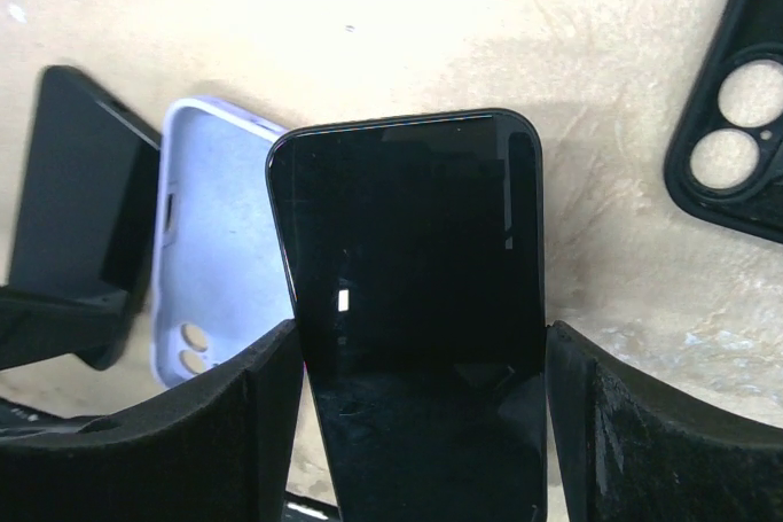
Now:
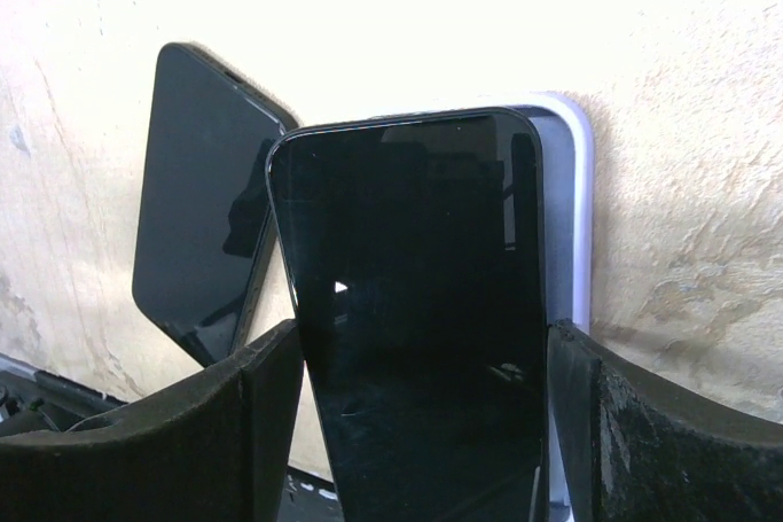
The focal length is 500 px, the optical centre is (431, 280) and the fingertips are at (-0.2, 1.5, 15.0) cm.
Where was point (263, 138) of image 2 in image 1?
[133, 160]
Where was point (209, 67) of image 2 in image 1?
[92, 94]
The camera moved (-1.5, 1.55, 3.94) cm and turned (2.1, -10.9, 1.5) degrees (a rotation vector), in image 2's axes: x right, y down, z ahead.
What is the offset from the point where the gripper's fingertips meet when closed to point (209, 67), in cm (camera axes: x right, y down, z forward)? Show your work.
Match in image 1: (92, 94)
Lens distortion: small
With the camera's turn undone = (92, 94) rotated by (-2.1, 10.9, -1.5) degrees = (215, 139)
Parallax in y = 139 − 67 = 72 px
Pixels from centre = 139 − 280 = -141 px
Depth = (focal length × move down − pixels from centre × move ahead) ÷ parallax = (500 × 1.55 − (-141) × 3.94) ÷ 72 = (775 − (-555.54)) ÷ 72 = 1330.54 ÷ 72 = 18.5 cm
Right of the camera = (x − centre x) × depth ÷ focal length = (209 − 431) × 18.5 ÷ 500 = -8.2 cm
Down from the camera = (y − centre y) × depth ÷ focal length = (67 − 280) × 18.5 ÷ 500 = -7.9 cm
From the fingertips = (right, down, depth) − fingertips = (-8.2, -7.9, 18.5) − (-0.2, 1.5, 15.0) = (-8.0, -9.4, 3.5) cm
Is that point where the fingertips would close? no
